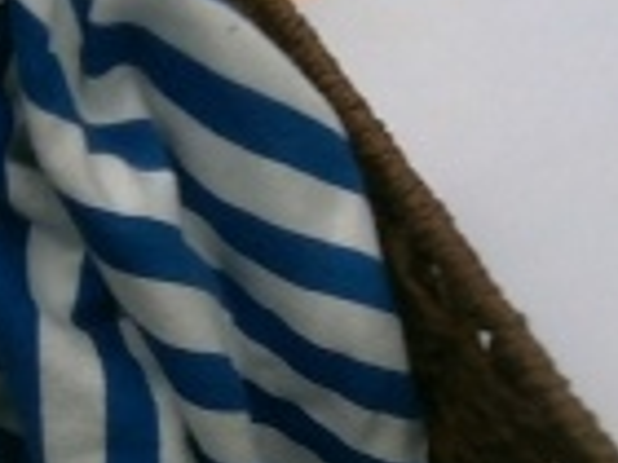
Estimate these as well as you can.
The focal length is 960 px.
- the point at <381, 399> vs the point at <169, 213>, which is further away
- The point at <381, 399>.
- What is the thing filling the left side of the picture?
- A blue and white striped cloth.
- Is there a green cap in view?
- No, there isn't one.
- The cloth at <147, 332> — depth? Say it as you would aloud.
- Fifteen centimetres.
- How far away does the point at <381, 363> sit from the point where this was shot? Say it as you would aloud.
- Eighteen centimetres.
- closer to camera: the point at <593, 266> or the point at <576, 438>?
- The point at <576, 438>.
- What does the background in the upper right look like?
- It is a plain, pale whitish surface.
